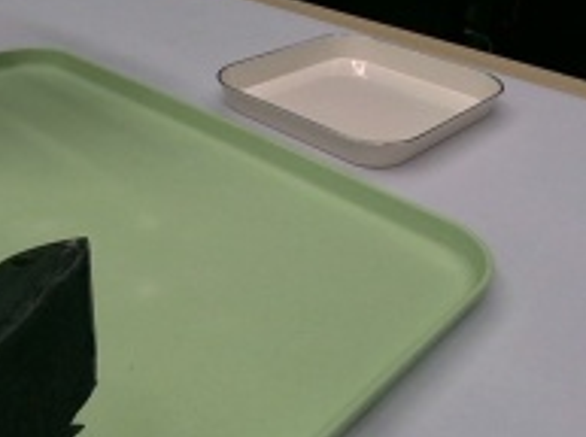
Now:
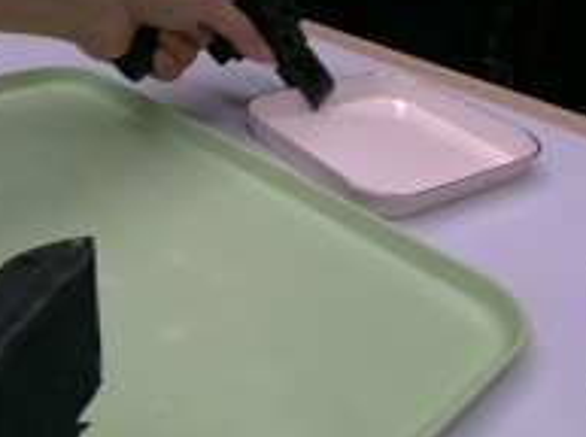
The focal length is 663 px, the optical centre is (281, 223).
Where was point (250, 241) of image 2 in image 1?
[221, 202]
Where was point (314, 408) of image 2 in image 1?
[284, 352]
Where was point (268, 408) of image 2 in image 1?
[239, 354]
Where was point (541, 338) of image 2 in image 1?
[508, 278]
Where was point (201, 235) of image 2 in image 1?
[173, 199]
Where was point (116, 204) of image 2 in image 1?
[88, 175]
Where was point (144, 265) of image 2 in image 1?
[116, 230]
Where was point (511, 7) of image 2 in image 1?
out of view
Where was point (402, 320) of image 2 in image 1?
[370, 267]
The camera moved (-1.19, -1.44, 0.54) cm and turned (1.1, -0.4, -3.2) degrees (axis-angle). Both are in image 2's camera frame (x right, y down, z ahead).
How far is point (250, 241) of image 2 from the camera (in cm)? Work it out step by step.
In image 1: (221, 202)
Lens distortion: small
With the camera's turn undone = (221, 202) rotated by (-1.1, 0.4, 3.2) degrees = (227, 212)
Shift in y = 212 - 241 = -29 px
Pixels from centre = 212 - 223 = -11 px
Depth = (focal length × move down - pixels from centre × move ahead) / shift = (663 × (-1.44) - (-11) × 0.54) / (-29) = (-954.72 - (-5.94)) / (-29) = -948.78 / (-29) = 32.7 cm
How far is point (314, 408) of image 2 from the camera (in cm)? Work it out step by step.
In image 1: (284, 352)
Lens distortion: small
With the camera's turn undone = (284, 352) rotated by (-1.1, 0.4, 3.2) degrees = (281, 365)
Shift in y = 365 - 408 = -43 px
Pixels from centre = 365 - 223 = 142 px
Depth = (focal length × move down - pixels from centre × move ahead) / shift = (663 × (-1.44) - 142 × 0.54) / (-43) = (-954.72 - 76.68) / (-43) = -1031.4 / (-43) = 24.0 cm
